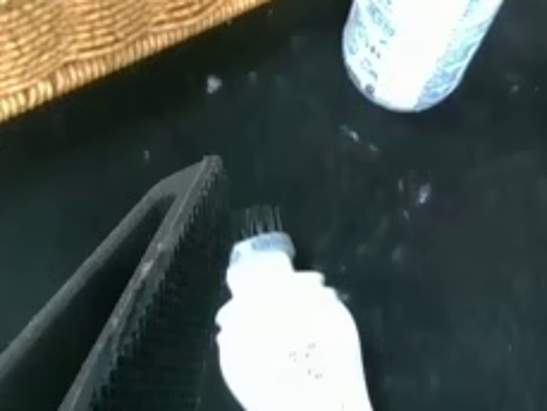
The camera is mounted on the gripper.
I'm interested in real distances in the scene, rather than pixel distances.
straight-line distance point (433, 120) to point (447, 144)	1.2 centimeters
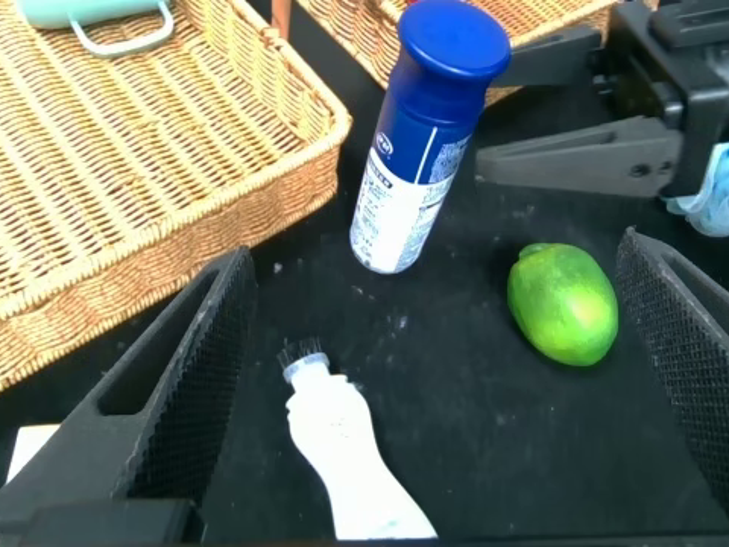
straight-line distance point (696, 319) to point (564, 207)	32.9 centimeters
